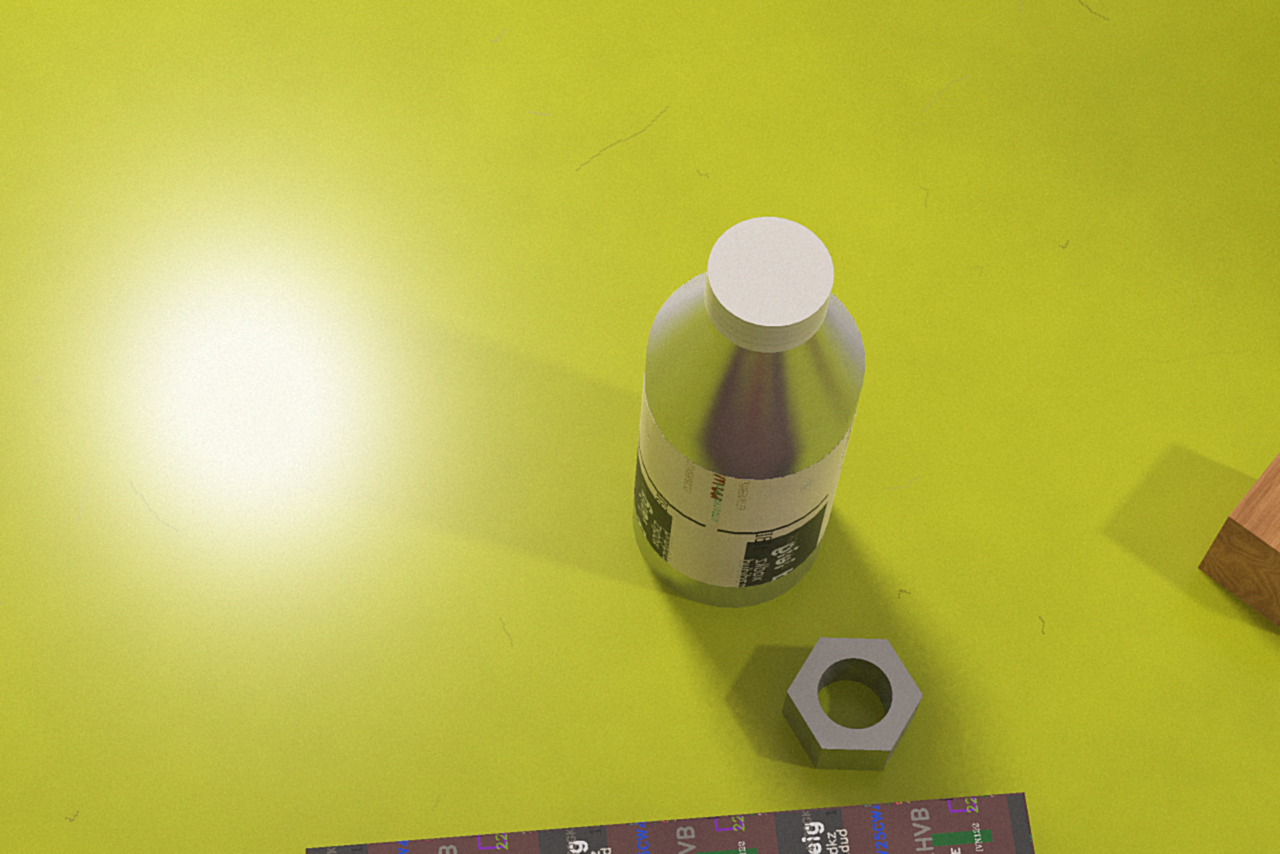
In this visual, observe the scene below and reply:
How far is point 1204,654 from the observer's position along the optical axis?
701mm

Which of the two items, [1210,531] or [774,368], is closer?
[774,368]

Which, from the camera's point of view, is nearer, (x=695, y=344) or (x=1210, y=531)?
(x=695, y=344)

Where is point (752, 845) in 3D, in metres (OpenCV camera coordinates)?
(0.029, 0.107, 0.632)

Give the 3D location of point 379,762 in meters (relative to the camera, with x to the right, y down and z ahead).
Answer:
(-0.071, 0.092, 0.677)

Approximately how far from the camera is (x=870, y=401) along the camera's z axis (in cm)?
73.3

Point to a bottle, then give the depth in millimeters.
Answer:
[745,417], 608 millimeters

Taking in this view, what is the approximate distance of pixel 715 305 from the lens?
0.588 metres

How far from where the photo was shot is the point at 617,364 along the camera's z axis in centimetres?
73.5

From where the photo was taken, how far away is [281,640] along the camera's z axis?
2.270ft

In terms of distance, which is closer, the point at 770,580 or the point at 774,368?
the point at 774,368

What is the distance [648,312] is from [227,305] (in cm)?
12.6

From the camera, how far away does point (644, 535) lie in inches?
27.35

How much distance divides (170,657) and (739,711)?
159 mm

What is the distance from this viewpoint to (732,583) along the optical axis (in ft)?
2.250

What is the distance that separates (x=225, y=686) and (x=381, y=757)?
4.8cm

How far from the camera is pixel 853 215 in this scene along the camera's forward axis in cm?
76.2

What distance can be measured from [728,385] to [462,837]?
13.5cm
